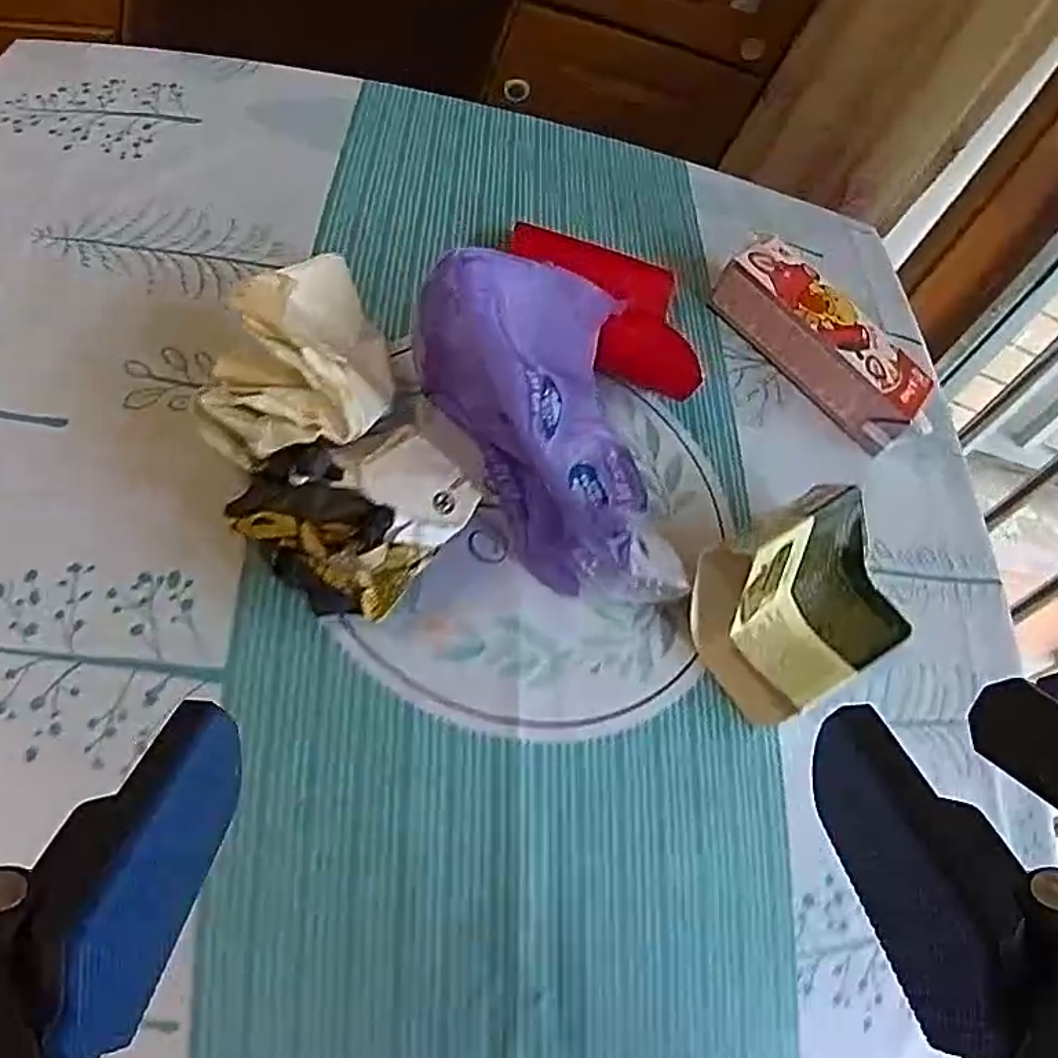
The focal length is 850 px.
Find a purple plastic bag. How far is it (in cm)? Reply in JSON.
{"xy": [500, 327], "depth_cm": 31.7}
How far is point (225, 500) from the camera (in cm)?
33.6
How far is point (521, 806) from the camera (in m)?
0.308
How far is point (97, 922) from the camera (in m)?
0.072
